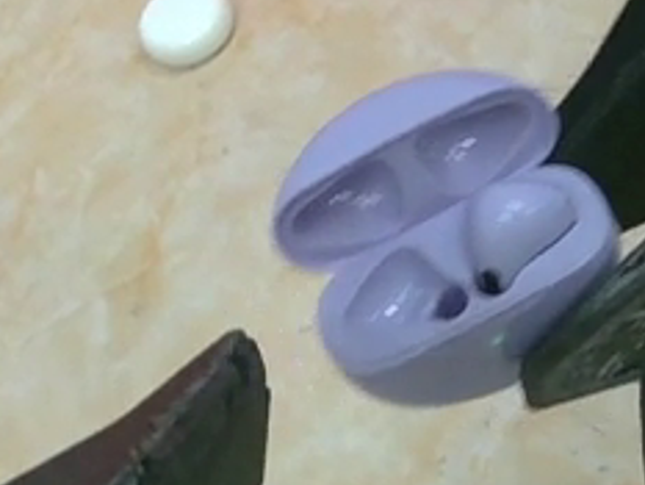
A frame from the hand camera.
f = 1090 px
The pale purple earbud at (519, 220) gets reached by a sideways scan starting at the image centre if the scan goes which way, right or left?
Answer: Right
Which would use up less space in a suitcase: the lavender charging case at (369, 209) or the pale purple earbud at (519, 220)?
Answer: The pale purple earbud
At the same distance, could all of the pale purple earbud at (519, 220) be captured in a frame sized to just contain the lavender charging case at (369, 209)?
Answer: Yes
